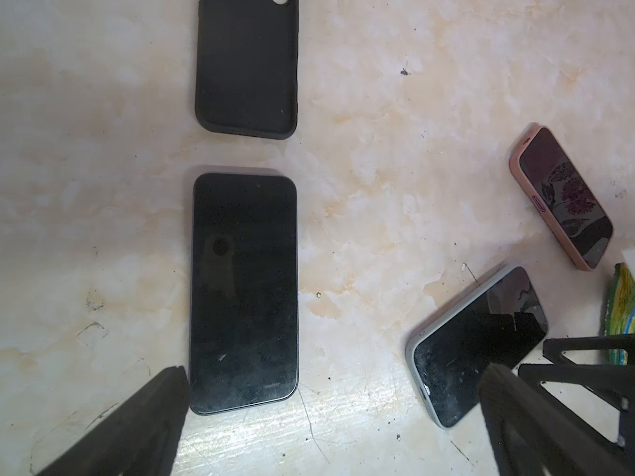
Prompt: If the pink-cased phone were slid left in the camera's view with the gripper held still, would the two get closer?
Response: yes

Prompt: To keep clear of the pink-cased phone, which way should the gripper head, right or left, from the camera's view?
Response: left

